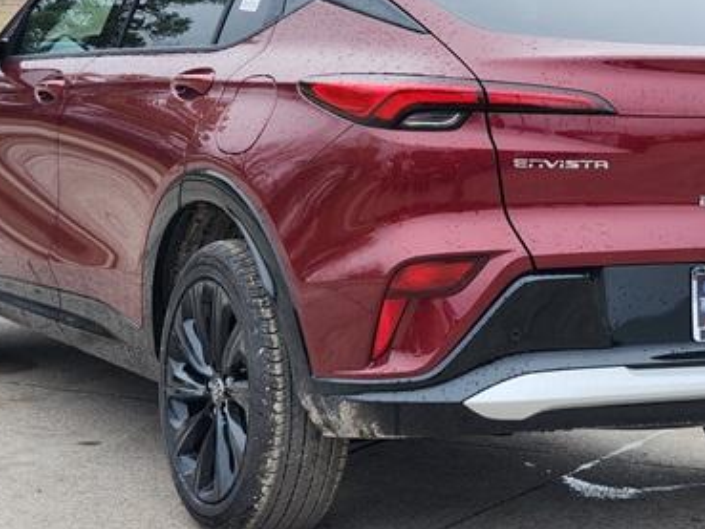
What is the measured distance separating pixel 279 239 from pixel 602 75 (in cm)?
82

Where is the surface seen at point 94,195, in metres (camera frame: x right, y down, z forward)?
(-0.74, -0.20, 5.03)

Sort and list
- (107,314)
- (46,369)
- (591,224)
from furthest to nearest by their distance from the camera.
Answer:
(46,369) > (107,314) > (591,224)

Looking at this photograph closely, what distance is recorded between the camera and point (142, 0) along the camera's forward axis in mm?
5107

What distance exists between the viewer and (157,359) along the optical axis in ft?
15.5

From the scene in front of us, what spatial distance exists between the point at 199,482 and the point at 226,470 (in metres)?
0.14

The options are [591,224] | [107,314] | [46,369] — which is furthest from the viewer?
[46,369]

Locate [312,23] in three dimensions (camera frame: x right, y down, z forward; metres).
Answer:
(-0.10, -0.58, 4.20)

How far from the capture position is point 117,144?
190 inches

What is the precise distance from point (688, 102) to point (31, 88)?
2.38 metres

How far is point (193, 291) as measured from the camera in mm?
4364

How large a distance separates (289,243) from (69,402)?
2133 mm

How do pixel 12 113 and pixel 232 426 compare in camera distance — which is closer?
pixel 232 426

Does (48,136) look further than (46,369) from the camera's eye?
No

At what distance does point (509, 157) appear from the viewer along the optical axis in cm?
372

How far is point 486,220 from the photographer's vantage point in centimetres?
372

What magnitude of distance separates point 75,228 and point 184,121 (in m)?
0.84

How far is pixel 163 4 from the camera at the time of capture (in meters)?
4.98

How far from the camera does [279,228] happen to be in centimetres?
400

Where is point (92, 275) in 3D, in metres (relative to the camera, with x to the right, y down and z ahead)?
(-0.75, 0.03, 5.09)

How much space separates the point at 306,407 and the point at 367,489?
951 millimetres

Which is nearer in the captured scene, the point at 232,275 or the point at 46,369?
the point at 232,275

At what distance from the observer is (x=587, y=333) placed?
3769 millimetres
